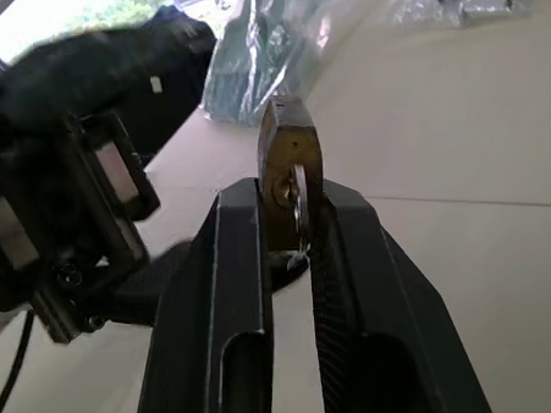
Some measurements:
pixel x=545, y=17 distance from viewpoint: 35.6 cm.
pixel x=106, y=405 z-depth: 36.5 cm.
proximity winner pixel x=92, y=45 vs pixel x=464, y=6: Pixel x=92, y=45.
